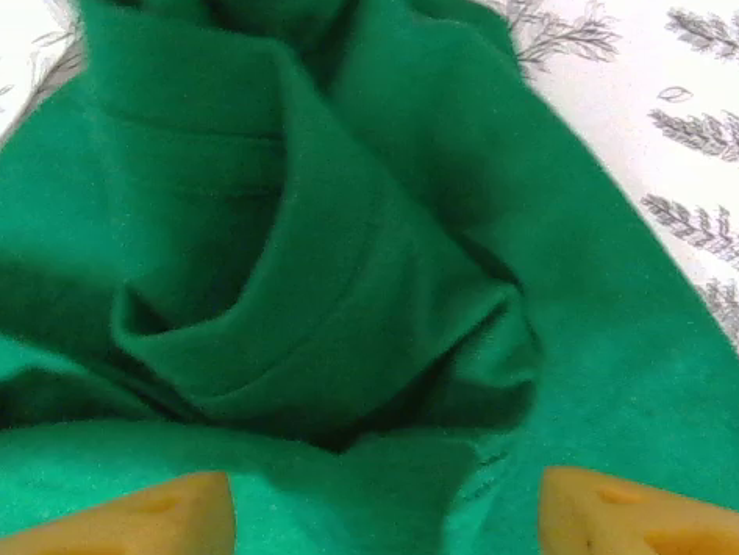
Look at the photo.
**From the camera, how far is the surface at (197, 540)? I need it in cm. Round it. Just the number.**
8

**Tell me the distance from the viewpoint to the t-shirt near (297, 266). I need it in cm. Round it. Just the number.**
10

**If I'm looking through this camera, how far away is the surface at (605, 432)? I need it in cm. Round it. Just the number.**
12

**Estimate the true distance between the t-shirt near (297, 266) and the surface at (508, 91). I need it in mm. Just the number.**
48

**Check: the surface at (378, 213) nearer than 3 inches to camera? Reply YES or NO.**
NO

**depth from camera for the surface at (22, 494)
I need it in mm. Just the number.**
115

